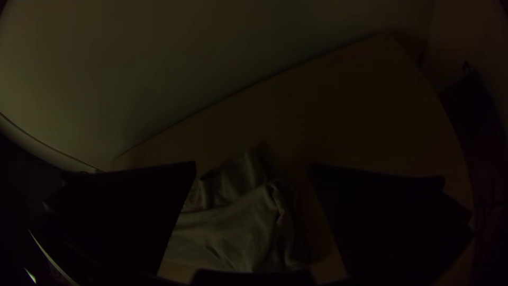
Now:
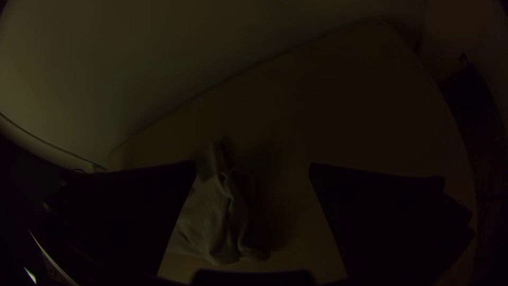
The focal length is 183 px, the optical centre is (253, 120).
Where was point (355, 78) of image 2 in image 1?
[361, 95]
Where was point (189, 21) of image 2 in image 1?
[196, 35]
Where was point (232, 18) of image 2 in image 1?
[239, 33]
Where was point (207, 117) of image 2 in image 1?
[213, 131]
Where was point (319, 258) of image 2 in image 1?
[322, 270]
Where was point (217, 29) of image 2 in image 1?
[224, 44]
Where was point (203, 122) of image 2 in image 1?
[209, 136]
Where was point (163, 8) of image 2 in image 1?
[169, 20]
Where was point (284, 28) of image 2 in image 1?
[291, 43]
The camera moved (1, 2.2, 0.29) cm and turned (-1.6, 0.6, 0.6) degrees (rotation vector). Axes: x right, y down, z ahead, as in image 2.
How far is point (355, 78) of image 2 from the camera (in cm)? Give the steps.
In image 1: (361, 95)
Lens distortion: too large to triangulate
Estimated depth ≈ 29.3 cm
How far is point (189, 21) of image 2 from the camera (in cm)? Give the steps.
In image 1: (196, 35)
Lens distortion: too large to triangulate
Estimated depth ≈ 30.9 cm
